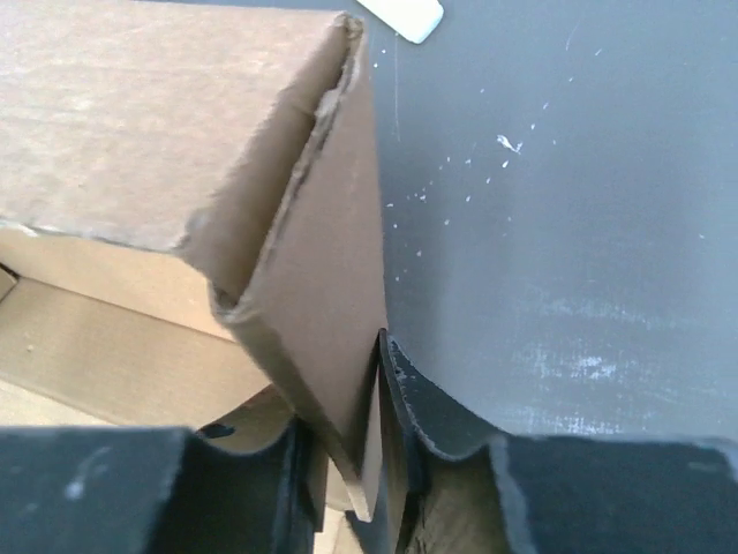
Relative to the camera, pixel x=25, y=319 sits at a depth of 271 millimeters.
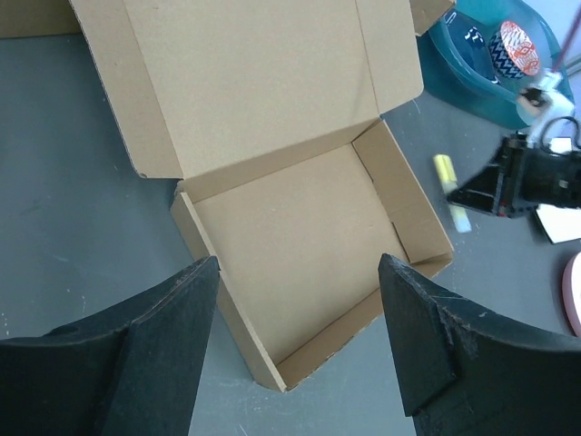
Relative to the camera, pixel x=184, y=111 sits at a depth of 280 millimeters.
